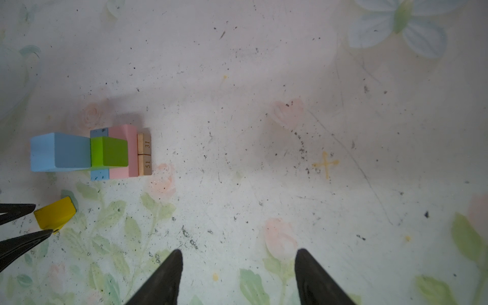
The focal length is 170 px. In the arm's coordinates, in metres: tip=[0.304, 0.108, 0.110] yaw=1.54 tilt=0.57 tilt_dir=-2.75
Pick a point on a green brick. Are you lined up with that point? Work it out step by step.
Green brick: at (109, 148)
Spot straight below the gripper: (260, 213)
Error right in the picture: about -0.150 m
Error up in the picture: about 0.067 m
Picture right, in the arm's axes = (cos(yaw), sin(yaw)) = (cos(1.54), sin(1.54)) = (0.031, 1.000)
Picture up, in the arm's axes = (-sin(yaw), cos(yaw)) = (-1.000, 0.031)
Move = error right * picture right + error up * picture up = -0.150 * (0.031, 1.000) + 0.067 * (-1.000, 0.031) = (-0.072, -0.148) m
New position = tip + move = (0.304, 0.108) + (-0.072, -0.148) = (0.232, -0.040) m
Length of the move = sqrt((-0.072)^2 + (-0.148)^2) = 0.165 m
Lined up (within 0.02 m)? 0.165 >= 0.02, so no
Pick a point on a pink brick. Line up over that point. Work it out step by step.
Pink brick: at (124, 131)
Spot straight below the gripper: (260, 213)
Error right in the picture: about -0.157 m
Error up in the picture: about 0.089 m
Picture right, in the arm's axes = (cos(yaw), sin(yaw)) = (cos(1.54), sin(1.54)) = (0.031, 1.000)
Picture up, in the arm's axes = (-sin(yaw), cos(yaw)) = (-1.000, 0.031)
Move = error right * picture right + error up * picture up = -0.157 * (0.031, 1.000) + 0.089 * (-1.000, 0.031) = (-0.094, -0.154) m
New position = tip + move = (0.304, 0.108) + (-0.094, -0.154) = (0.210, -0.046) m
Length of the move = sqrt((-0.094)^2 + (-0.154)^2) = 0.180 m
Already lined up (within 0.02 m)? 0.180 >= 0.02, so no
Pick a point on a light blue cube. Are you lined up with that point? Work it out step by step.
Light blue cube: at (97, 175)
Spot straight below the gripper: (260, 213)
Error right in the picture: about -0.195 m
Error up in the picture: about 0.041 m
Picture right, in the arm's axes = (cos(yaw), sin(yaw)) = (cos(1.54), sin(1.54)) = (0.031, 1.000)
Picture up, in the arm's axes = (-sin(yaw), cos(yaw)) = (-1.000, 0.031)
Move = error right * picture right + error up * picture up = -0.195 * (0.031, 1.000) + 0.041 * (-1.000, 0.031) = (-0.047, -0.194) m
New position = tip + move = (0.304, 0.108) + (-0.047, -0.194) = (0.257, -0.086) m
Length of the move = sqrt((-0.047)^2 + (-0.194)^2) = 0.200 m
Lined up (within 0.02 m)? 0.200 >= 0.02, so no
